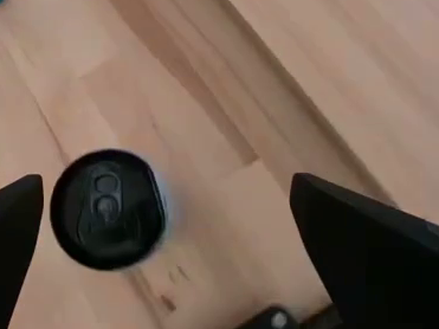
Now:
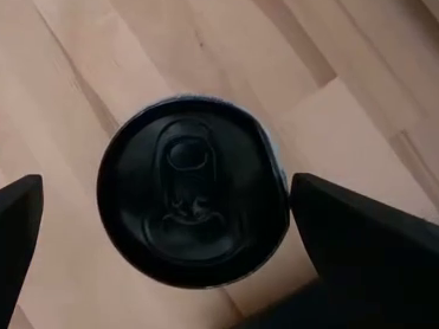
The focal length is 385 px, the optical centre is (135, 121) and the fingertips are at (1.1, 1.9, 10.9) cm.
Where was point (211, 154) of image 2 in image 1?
[120, 182]
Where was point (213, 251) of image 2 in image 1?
[120, 248]
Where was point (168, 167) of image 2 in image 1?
[94, 194]
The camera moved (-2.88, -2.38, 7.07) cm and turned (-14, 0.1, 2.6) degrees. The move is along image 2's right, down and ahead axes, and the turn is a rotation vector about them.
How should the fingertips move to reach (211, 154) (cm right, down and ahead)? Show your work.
In image 1: (120, 182)
Lens distortion: small
Without the rotation = (120, 182) rotated by (14, -0.1, -2.6) degrees = (120, 88)
Parallax in x = 120 − 211 = -91 px
Pixels from centre = 120 − 135 = -15 px
Depth = (focal length × move right − pixels from centre × move ahead) ÷ parallax = (385 × (-2.88) − (-15) × 7.07) ÷ (-91) = (-1108.8 − (-106.05)) ÷ (-91) = -1002.75 ÷ (-91) = 11.0 cm
Right of the camera = (x − centre x) × depth ÷ focal length = (211 − 135) × 11.0 ÷ 385 = 2.2 cm
Down from the camera = (y − centre y) × depth ÷ focal length = (154 − 121) × 11.0 ÷ 385 = 0.9 cm
Offset = (right, down, depth) − fingertips = (2.2, 0.9, 11.0) − (1.1, 1.9, 10.9) = (1.1, -1.0, 0.1) cm
Between the fingers? yes
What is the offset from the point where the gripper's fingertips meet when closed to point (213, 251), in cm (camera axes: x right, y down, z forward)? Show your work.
In image 1: (120, 248)
Lens distortion: small
Without the rotation = (120, 248) rotated by (14, -0.1, -2.6) degrees = (123, 150)
Parallax in y = 150 − 251 = -101 px
Pixels from centre = 150 − 121 = 29 px
Depth = (focal length × move down − pixels from centre × move ahead) ÷ parallax = (385 × (-2.38) − 29 × 7.07) ÷ (-101) = (-916.3 − 205.03) ÷ (-101) = -1121.33 ÷ (-101) = 11.1 cm
Right of the camera = (x − centre x) × depth ÷ focal length = (213 − 135) × 11.1 ÷ 385 = 2.2 cm
Down from the camera = (y − centre y) × depth ÷ focal length = (251 − 121) × 11.1 ÷ 385 = 3.7 cm
Offset = (right, down, depth) − fingertips = (2.2, 3.7, 11.1) − (1.1, 1.9, 10.9) = (1.1, 1.8, 0.2) cm
Between the fingers? no
